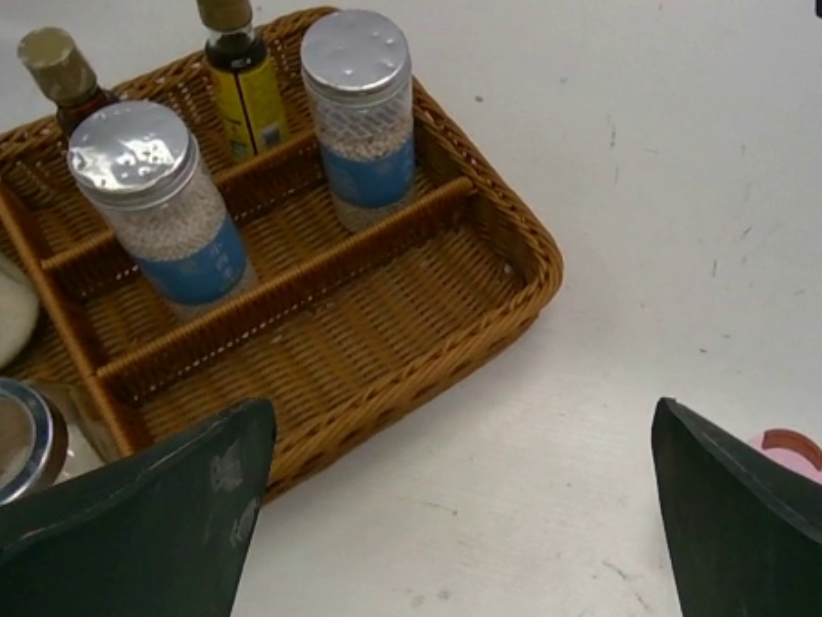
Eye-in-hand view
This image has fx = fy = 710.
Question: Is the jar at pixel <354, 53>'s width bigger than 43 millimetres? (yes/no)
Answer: Yes

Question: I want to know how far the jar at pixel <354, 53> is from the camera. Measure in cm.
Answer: About 37.2 centimetres from the camera.

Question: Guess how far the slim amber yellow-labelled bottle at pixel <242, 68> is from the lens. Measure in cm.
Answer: 42.4 centimetres from the camera.

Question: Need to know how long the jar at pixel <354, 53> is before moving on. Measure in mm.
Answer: Approximately 127 millimetres.

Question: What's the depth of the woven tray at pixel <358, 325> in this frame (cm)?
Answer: About 47.1 centimetres from the camera.

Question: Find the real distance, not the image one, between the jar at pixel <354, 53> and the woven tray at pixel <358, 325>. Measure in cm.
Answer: I'd say 17.3 centimetres.

